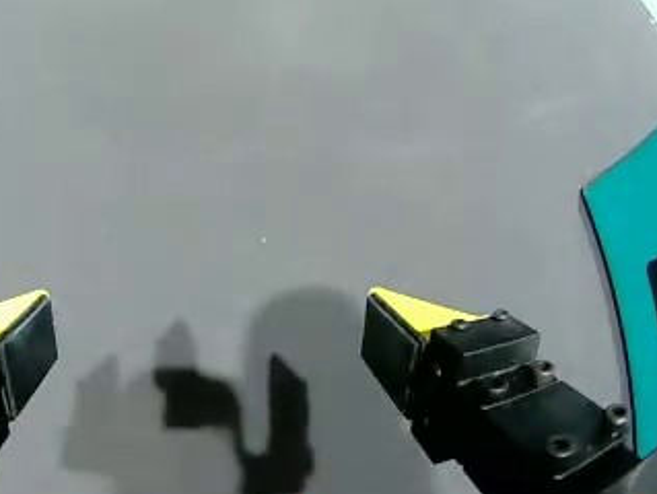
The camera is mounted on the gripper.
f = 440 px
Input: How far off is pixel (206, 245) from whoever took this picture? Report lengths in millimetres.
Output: 254 millimeters or so.
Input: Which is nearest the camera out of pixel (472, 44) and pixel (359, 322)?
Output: Pixel (359, 322) is closer.
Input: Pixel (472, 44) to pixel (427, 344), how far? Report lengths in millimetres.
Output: Just about 336 millimeters.
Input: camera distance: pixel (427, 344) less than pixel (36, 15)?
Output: yes
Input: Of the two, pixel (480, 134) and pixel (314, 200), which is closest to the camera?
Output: Pixel (314, 200) sits closer.
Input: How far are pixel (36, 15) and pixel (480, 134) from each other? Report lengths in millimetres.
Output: About 387 millimeters.
